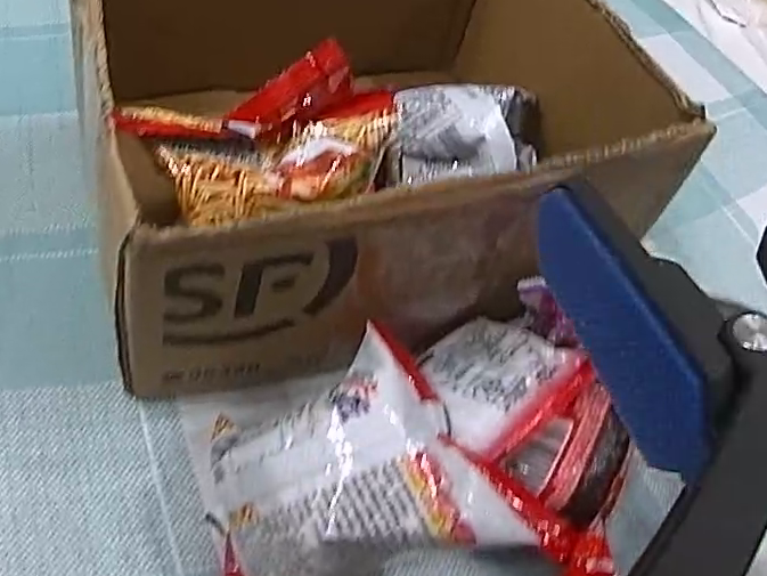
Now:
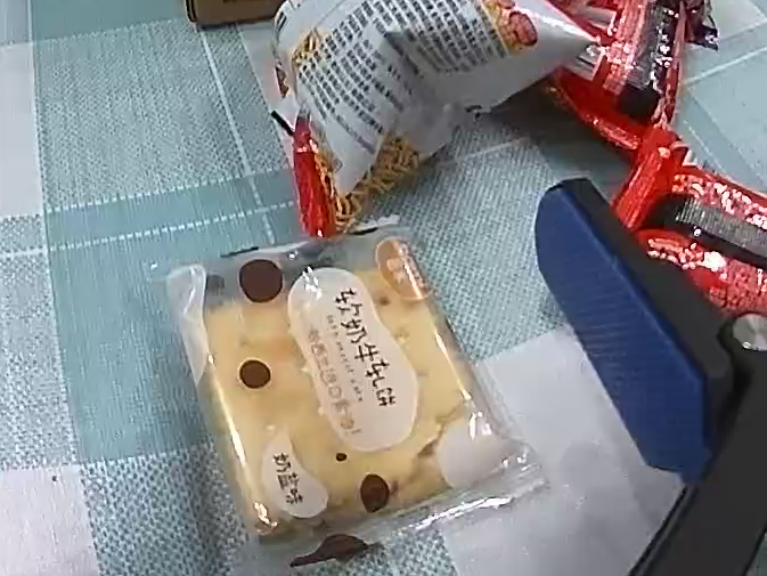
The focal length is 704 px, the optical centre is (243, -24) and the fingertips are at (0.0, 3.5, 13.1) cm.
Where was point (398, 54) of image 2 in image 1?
[333, 549]
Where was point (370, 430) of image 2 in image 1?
out of view
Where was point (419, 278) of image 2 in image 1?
out of view
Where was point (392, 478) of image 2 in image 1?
out of view
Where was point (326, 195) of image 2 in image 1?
out of view
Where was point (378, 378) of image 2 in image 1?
out of view
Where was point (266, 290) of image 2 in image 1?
out of view
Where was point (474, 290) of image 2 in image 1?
out of view
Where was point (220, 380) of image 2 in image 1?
out of view
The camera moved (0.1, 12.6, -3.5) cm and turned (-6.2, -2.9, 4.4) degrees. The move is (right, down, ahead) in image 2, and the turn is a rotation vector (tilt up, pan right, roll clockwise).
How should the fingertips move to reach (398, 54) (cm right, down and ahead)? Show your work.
Same point in image 1: (333, 549)
Lens distortion: too large to triangulate
Estimated depth: about 20.8 cm
Right of the camera = (x - centre x) * depth / focal length = (398 - 243) * 20.8 / 704 = 4.6 cm
Down from the camera = (y - centre y) * depth / focal length = (54 - (-24)) * 20.8 / 704 = 2.3 cm
Offset = (right, down, depth) - fingertips = (4.6, 2.3, 20.8) - (0.0, 3.5, 13.1) = (4.6, -1.2, 7.7) cm
Between the fingers? no
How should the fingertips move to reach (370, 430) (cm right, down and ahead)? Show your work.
Same point in image 1: out of view, so can't triangulate
Estimated depth: about 14.7 cm
Right of the camera: about 3.2 cm
Down from the camera: about 11.3 cm
Offset = (right, down, depth) - fingertips = (3.2, 11.3, 14.7) - (0.0, 3.5, 13.1) = (3.2, 7.8, 1.6) cm
Between the fingers? no
